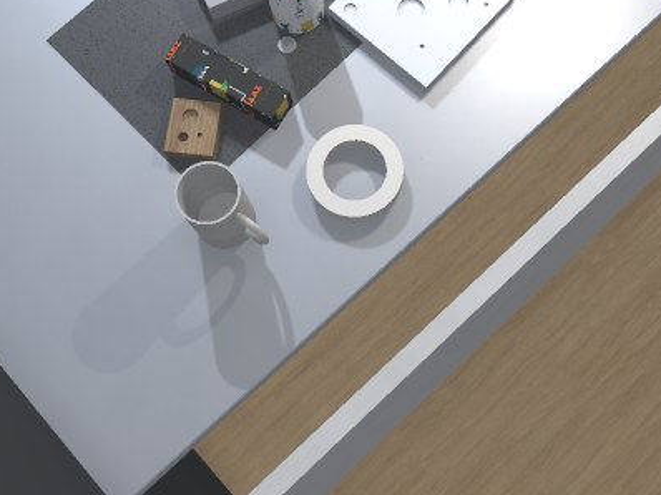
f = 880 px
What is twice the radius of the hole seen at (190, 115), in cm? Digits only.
1.9
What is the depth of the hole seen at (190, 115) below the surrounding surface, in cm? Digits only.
0.6
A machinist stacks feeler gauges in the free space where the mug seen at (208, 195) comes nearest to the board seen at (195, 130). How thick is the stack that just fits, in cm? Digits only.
4.1
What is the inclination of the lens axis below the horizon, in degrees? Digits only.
76
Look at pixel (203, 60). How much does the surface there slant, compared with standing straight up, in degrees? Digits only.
90
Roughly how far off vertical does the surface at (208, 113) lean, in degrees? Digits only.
90
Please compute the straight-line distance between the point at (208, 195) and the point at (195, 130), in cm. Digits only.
8.4
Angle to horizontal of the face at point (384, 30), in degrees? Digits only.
0
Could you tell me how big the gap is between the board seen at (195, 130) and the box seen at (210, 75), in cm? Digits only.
0.7
